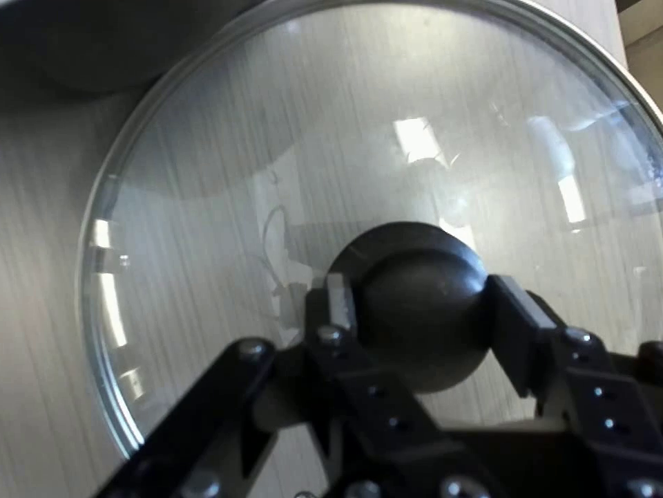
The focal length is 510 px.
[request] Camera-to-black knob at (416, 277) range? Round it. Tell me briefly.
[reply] 15 centimetres, roughly.
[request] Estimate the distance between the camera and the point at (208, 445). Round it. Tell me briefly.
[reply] Depth: 9 centimetres.
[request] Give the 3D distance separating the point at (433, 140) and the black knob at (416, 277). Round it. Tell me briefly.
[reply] It comes to 8 centimetres.
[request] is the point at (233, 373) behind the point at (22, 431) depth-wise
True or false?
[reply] False
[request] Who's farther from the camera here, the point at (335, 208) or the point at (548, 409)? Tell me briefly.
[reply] Probably the point at (335, 208).
